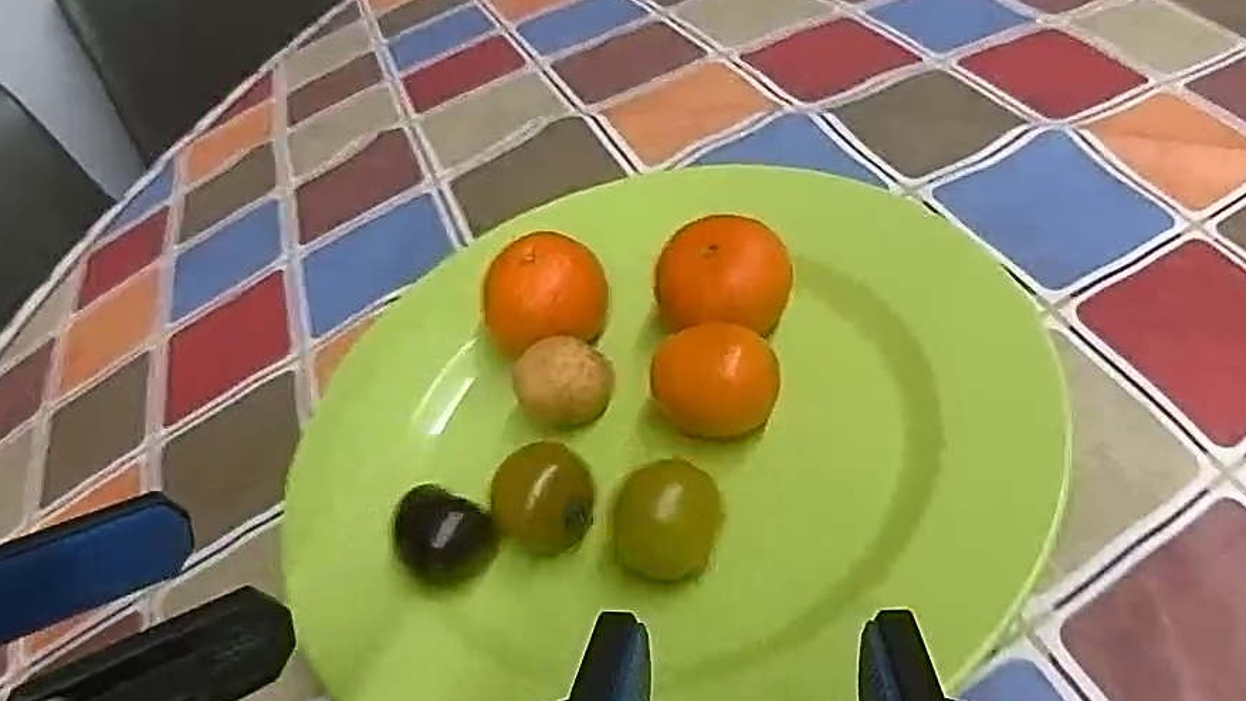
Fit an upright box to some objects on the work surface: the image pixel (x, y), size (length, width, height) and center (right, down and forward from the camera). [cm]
1. tan round fruit: [559, 382]; [2.7, 1.6, 2.8]; [-1.5, 1.4, 24.3] cm

